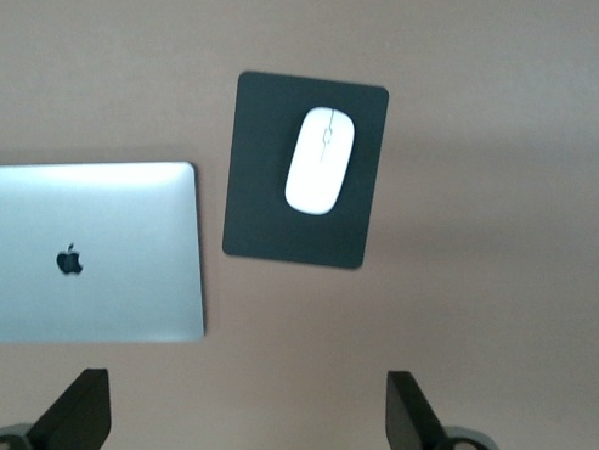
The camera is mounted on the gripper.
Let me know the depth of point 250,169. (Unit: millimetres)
526 mm
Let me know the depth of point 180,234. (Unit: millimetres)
531 mm
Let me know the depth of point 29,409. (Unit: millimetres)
582 mm
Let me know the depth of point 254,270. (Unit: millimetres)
553 mm
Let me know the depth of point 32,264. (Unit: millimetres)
533 mm
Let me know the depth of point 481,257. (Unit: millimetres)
561 mm
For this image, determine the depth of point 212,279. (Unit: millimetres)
554 mm
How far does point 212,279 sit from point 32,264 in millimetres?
210 mm
